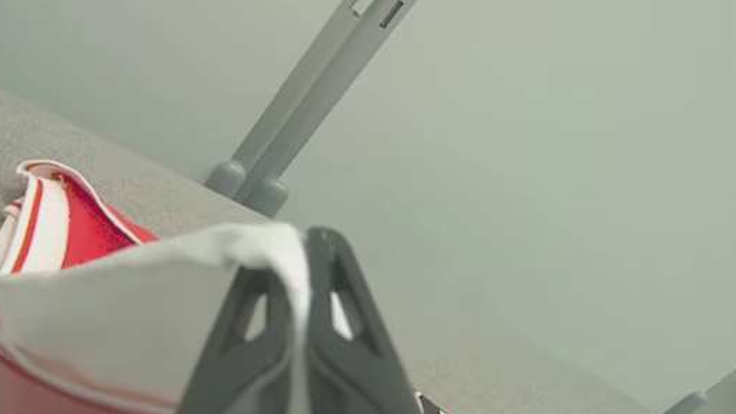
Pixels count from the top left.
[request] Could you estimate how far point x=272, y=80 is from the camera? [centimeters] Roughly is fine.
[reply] roughly 70 centimeters
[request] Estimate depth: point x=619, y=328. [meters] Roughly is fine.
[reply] roughly 1.09 meters
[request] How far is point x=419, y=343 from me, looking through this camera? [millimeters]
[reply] roughly 479 millimeters
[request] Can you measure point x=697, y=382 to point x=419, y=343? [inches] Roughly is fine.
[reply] roughly 37 inches
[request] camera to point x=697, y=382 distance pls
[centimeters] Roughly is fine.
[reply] roughly 123 centimeters
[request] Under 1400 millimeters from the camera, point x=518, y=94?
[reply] yes
